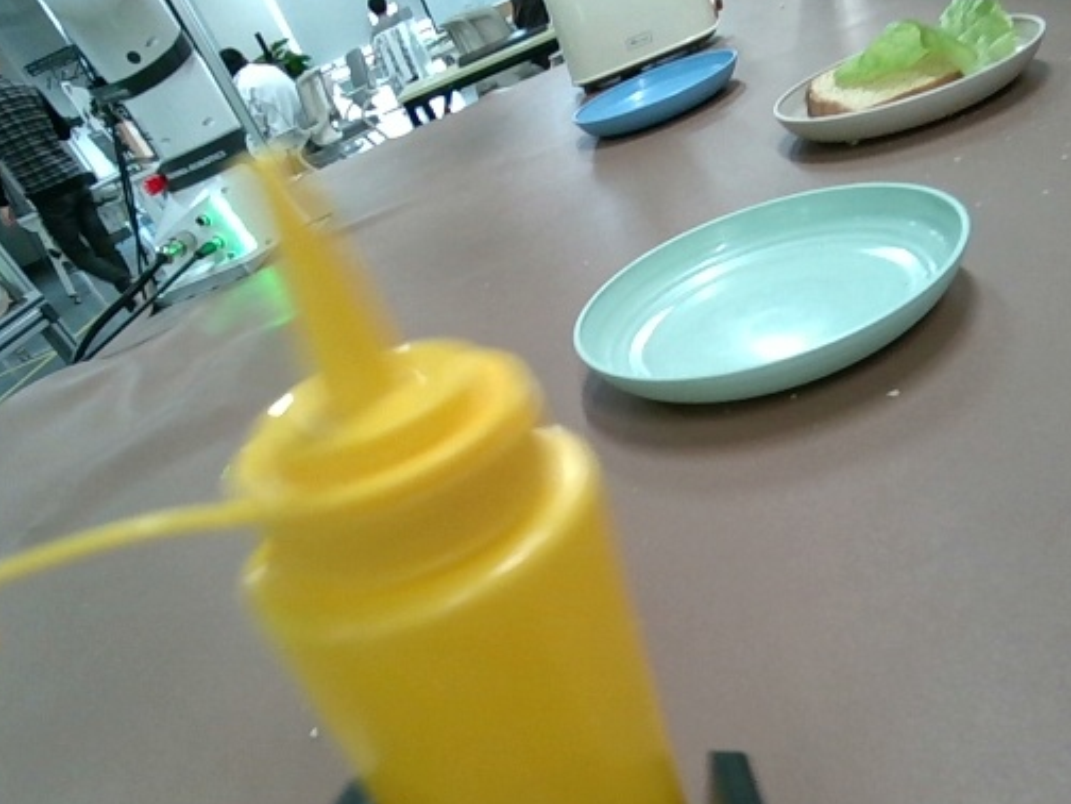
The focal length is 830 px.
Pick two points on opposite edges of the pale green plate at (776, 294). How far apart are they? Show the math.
Real size ≈ 18.8 cm
Edges: (586, 363), (968, 226)
Size in the image = √((968 − 586)² + (363 − 226)²) = 406 px
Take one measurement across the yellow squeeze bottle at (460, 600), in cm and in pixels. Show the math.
Real size ≈ 4.1 cm
Edges: (319, 710), (600, 492)
Size in the image = √((600 − 319)² + (710 − 492)²) = 356 px
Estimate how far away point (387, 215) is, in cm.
100.8
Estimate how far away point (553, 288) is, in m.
0.579
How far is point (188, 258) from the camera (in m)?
1.060
